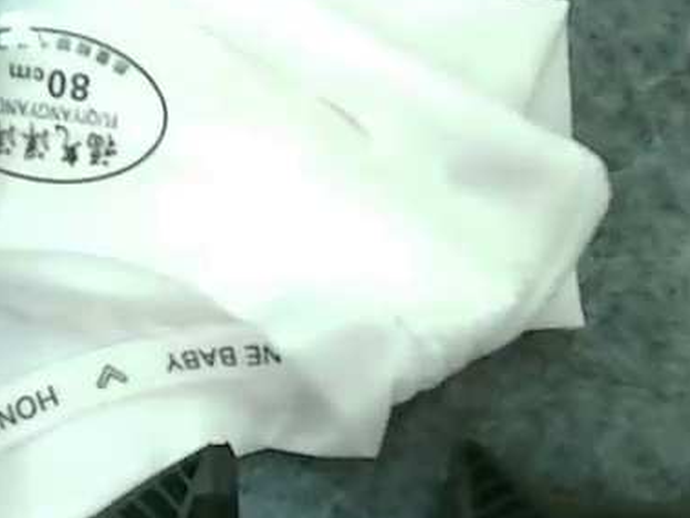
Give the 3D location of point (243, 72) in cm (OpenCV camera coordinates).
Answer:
(-1.5, -2.7, 12.2)

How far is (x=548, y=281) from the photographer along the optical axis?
0.122 m

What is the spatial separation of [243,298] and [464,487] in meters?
0.042

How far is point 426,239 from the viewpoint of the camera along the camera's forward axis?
11.9cm

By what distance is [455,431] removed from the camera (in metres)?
0.148

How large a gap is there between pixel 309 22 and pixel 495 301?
49mm

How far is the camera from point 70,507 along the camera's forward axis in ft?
0.438

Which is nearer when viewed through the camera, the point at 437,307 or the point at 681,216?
the point at 437,307

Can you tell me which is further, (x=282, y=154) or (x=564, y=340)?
(x=564, y=340)

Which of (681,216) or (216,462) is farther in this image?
(681,216)

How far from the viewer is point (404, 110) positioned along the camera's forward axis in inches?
4.77

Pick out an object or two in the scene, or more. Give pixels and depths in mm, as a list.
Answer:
- crumpled white cloth shirt [252,203]: 121 mm

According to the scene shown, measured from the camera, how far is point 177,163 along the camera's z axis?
0.393ft

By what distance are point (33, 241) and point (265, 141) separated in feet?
0.122

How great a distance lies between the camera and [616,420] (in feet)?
0.502

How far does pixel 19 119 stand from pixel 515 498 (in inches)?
3.42

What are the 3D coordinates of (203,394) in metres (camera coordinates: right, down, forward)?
(-0.023, 0.022, 0.133)

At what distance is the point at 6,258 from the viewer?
120 millimetres
